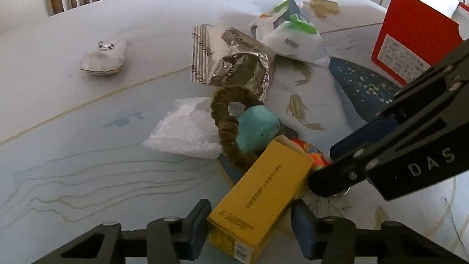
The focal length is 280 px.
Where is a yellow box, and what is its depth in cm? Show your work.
Location: (261, 200)
Edge pixels: (237, 182), (284, 213)
Apparent size = √((284 - 237)² + (213 - 182)²) = 56 px
Physical size ≈ 2.9 cm
Distance from the camera = focal length · physical size / apparent size = 280 · 2.9 / 56 = 14.5 cm
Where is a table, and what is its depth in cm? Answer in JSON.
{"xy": [50, 100], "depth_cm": 22.4}
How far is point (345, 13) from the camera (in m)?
0.456
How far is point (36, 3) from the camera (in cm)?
72.0
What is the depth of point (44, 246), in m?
0.135
